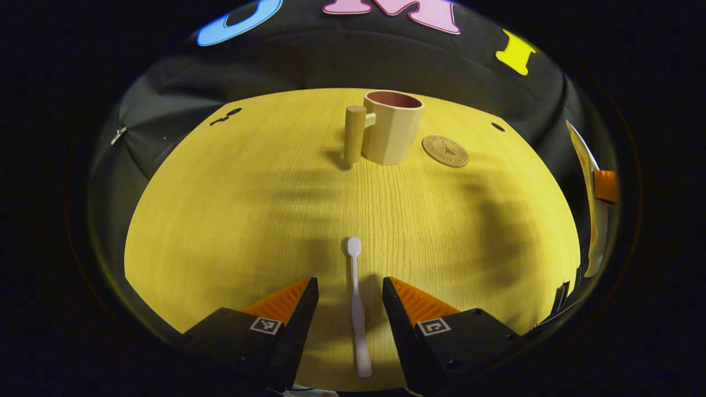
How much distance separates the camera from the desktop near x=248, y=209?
Around 19.3 cm.
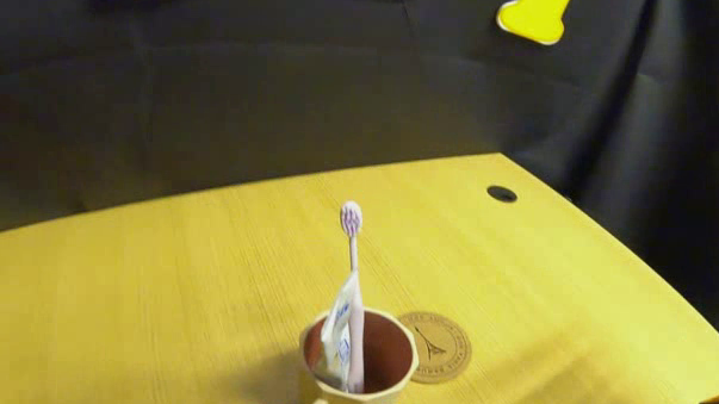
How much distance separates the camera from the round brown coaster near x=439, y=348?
Around 33.9 cm.
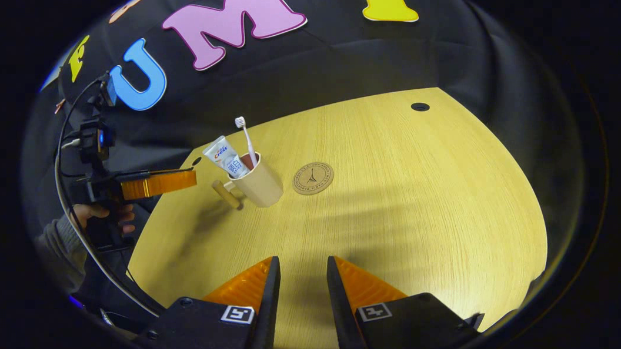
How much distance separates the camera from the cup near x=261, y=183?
Around 35.6 cm.
